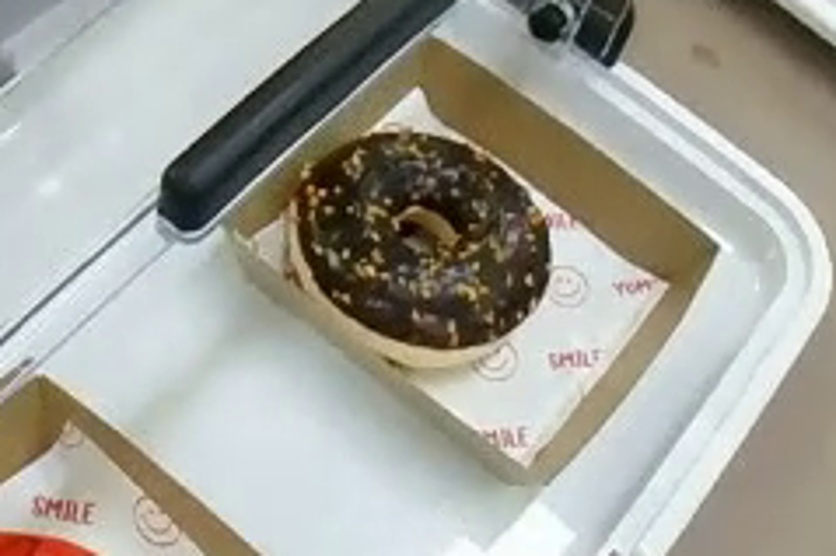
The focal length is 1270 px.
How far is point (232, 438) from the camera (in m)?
0.428
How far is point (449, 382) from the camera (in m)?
0.448
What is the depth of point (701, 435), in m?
0.427
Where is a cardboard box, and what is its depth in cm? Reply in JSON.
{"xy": [473, 103], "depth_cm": 48.5}
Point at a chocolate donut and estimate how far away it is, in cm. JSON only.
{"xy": [411, 232], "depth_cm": 45.3}
